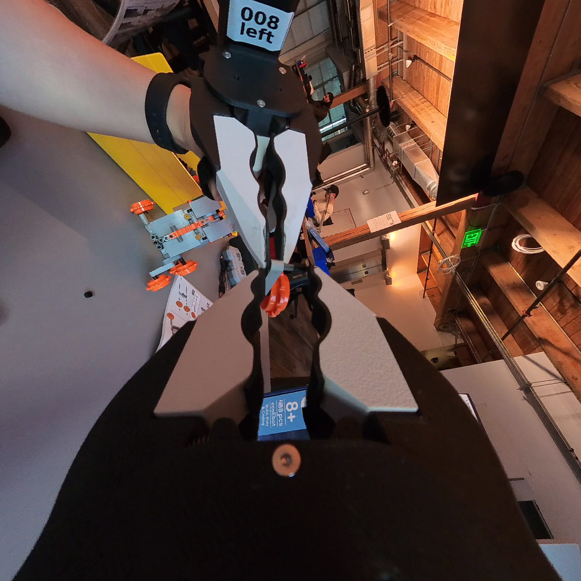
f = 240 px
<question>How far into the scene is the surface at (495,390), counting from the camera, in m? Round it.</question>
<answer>~3.73 m</answer>
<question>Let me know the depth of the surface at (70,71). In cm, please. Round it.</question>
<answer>~20 cm</answer>
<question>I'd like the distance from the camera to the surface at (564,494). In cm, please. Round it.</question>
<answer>~296 cm</answer>
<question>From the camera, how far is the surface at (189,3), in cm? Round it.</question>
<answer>~127 cm</answer>
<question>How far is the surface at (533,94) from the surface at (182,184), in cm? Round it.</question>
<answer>~363 cm</answer>
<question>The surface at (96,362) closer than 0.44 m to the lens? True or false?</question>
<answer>true</answer>
